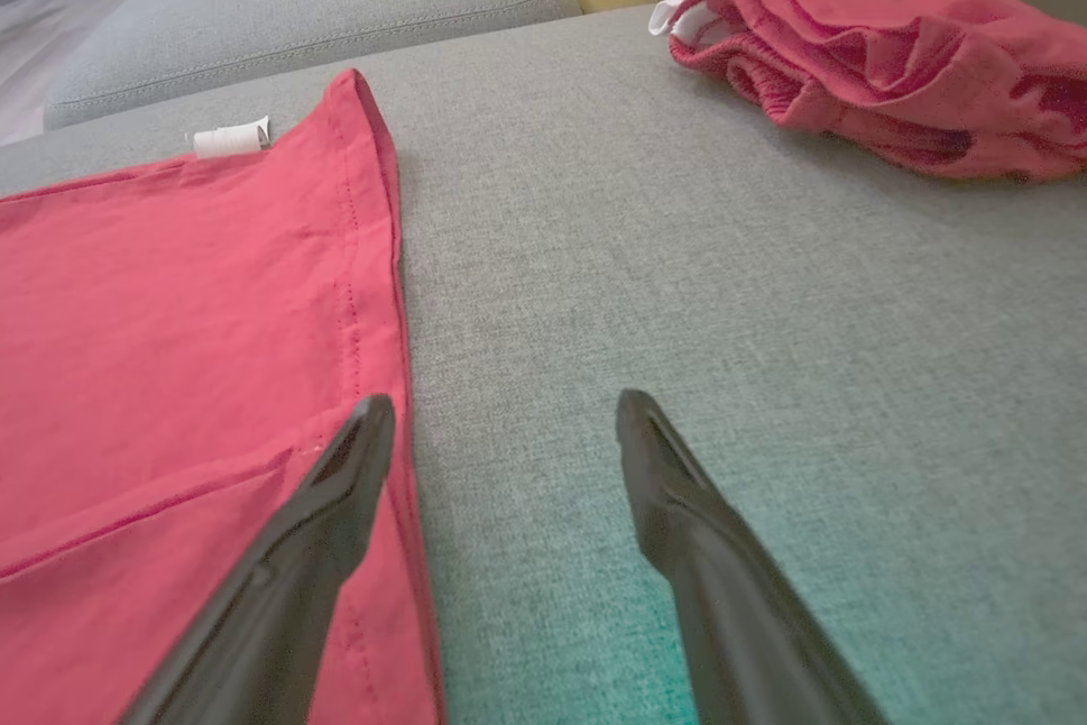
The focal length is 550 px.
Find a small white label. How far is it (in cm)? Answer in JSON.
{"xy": [230, 138], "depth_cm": 22.1}
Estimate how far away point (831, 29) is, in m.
0.17
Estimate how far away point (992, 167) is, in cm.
16.9
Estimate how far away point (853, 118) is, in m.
0.18
